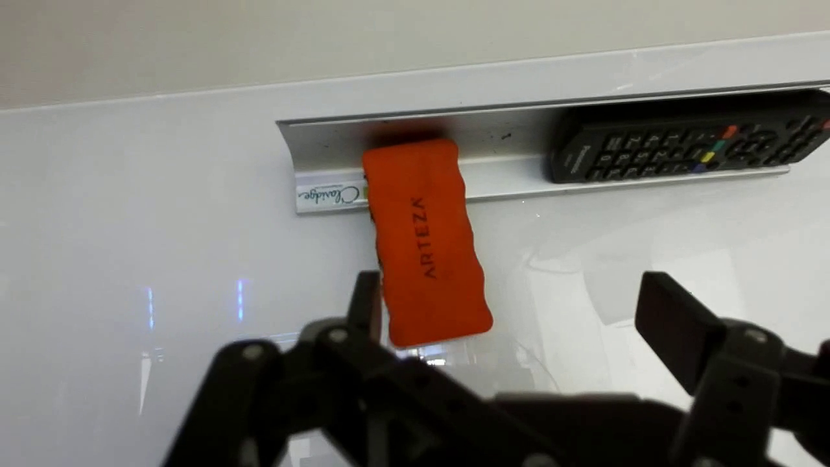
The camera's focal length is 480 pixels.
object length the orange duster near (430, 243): 11.2 cm
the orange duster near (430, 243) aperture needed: 5.2 cm
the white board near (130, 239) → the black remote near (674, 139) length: 31.7 cm
